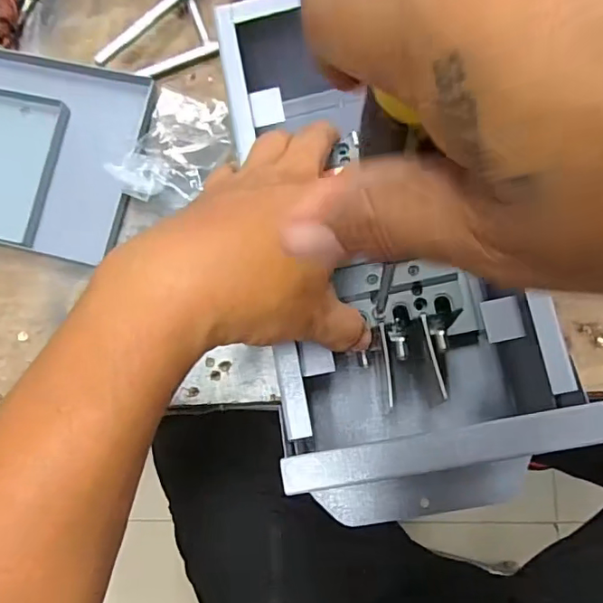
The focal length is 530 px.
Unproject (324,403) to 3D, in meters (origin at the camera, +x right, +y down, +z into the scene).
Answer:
(0.016, 0.077, 0.374)

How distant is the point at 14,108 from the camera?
46.4cm

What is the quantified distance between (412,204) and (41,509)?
0.607 feet

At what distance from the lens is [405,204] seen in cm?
13.0

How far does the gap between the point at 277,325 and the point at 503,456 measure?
0.132 m

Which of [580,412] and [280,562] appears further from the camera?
[280,562]

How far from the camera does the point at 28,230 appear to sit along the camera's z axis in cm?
43.1

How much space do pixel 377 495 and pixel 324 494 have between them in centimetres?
3.8

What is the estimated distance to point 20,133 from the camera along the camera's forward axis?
45.7 centimetres

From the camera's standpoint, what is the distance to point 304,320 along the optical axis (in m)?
0.258

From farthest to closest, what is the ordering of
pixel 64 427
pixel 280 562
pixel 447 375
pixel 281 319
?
1. pixel 280 562
2. pixel 447 375
3. pixel 281 319
4. pixel 64 427

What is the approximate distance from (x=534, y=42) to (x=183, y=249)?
16.0cm

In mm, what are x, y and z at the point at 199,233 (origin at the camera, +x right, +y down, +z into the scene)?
(-44, -26, 228)

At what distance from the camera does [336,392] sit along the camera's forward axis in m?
0.375

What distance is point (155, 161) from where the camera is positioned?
1.348 feet

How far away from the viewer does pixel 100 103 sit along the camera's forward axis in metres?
0.467

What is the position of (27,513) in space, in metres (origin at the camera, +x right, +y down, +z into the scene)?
(-0.112, 0.088, 0.199)

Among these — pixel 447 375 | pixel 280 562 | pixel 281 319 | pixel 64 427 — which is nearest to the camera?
pixel 64 427

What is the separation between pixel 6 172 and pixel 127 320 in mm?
315

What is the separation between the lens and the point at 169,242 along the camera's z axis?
226 mm

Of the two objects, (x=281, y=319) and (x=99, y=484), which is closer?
(x=99, y=484)

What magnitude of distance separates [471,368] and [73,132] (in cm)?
37.1

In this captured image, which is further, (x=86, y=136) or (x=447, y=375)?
(x=86, y=136)
